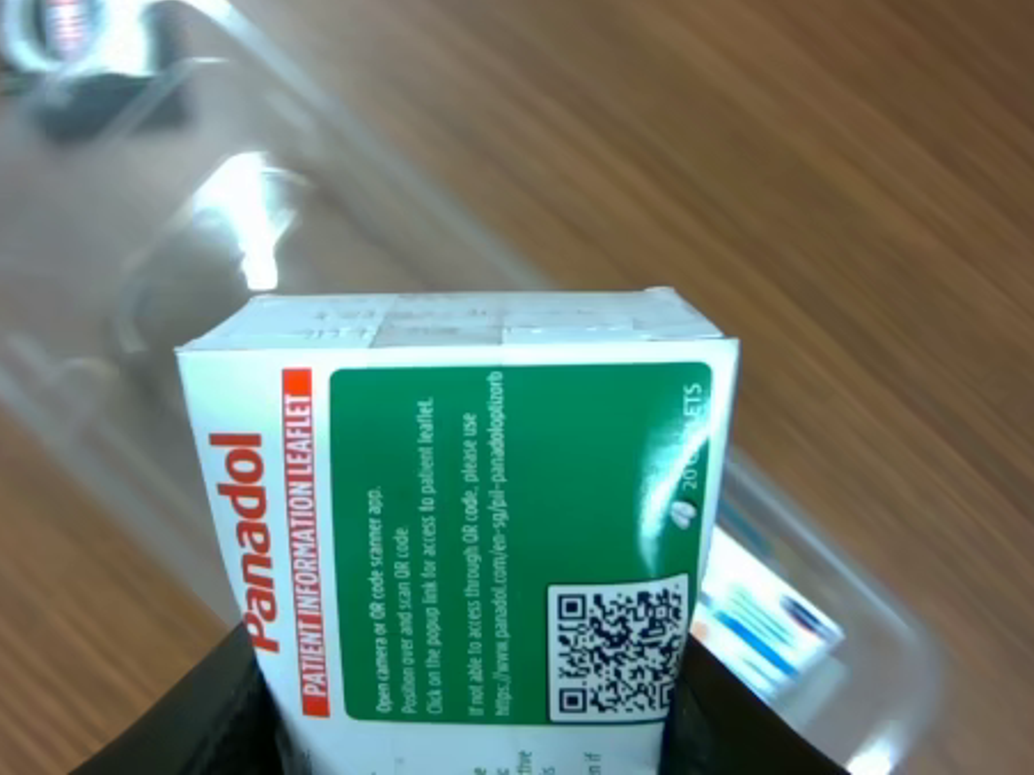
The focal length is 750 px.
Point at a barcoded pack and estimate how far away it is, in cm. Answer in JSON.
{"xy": [464, 441], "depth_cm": 6.5}
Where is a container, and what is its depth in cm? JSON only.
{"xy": [81, 248], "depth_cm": 31.9}
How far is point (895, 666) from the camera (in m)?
0.31
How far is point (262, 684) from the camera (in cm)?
7.3
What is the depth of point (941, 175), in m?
0.33
